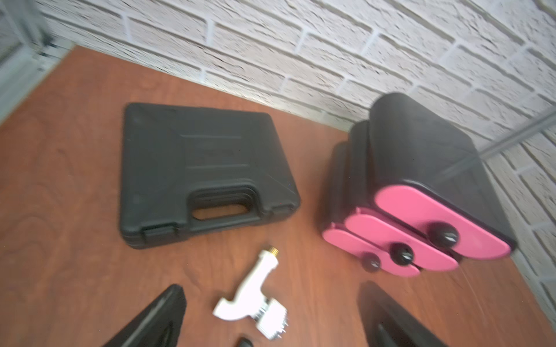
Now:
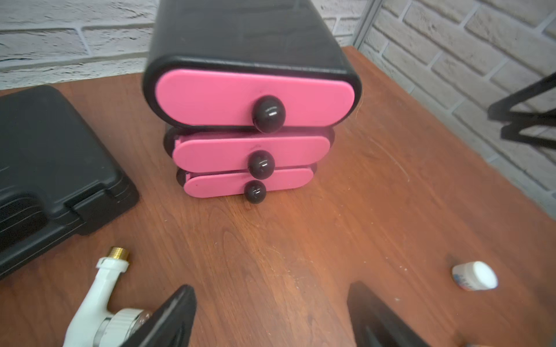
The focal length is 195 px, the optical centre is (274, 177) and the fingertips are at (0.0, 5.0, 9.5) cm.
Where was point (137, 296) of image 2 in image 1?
[273, 293]
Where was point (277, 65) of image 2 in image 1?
[469, 212]
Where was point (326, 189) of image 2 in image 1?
[413, 288]
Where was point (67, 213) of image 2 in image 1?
[268, 213]
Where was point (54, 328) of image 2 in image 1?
[223, 280]
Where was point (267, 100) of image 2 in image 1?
[449, 228]
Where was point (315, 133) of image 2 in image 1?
[452, 255]
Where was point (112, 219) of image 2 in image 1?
[269, 223]
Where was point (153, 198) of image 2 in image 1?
[294, 221]
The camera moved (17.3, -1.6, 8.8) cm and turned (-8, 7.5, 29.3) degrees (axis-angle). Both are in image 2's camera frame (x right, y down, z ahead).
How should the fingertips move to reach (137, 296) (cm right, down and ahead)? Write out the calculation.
In image 1: (273, 293)
Lens distortion: small
Corrected for the turn = (273, 293) rotated by (8, -7.5, -29.3) degrees = (296, 252)
Parallax in x = 296 - 137 = 159 px
Pixels from centre = 296 - 274 = 22 px
Depth = (focal length · move right - pixels from centre · move ahead) / parallax = (195 · 17.3 - 22 · 8.8) / 159 = (3373.5 - 193.6) / 159 = 3179.9 / 159 = 20.0 cm
Right of the camera ≈ -14.1 cm
Down from the camera ≈ 11.5 cm
Offset = (right, down, depth) - fingertips = (-14.1, 11.5, 20.0) - (0.0, 5.0, 9.5) = (-14.1, 6.5, 10.5) cm
Between the fingers? no
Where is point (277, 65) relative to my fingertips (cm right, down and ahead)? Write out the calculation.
In image 1: (469, 212)
Lens distortion: small
Corrected for the turn = (469, 212) rotated by (8, -7.5, -29.3) degrees = (414, 99)
Parallax in x = 414 - 277 = 137 px
Pixels from centre = 414 - 274 = 140 px
Depth = (focal length · move right - pixels from centre · move ahead) / parallax = (195 · 17.3 - 140 · 8.8) / 137 = (3373.5 - 1232) / 137 = 2141.5 / 137 = 15.6 cm
Right of the camera ≈ 0.3 cm
Down from the camera ≈ -8.4 cm
Offset = (right, down, depth) - fingertips = (0.3, -8.4, 15.6) - (0.0, 5.0, 9.5) = (0.3, -13.4, 6.1) cm
Between the fingers? no
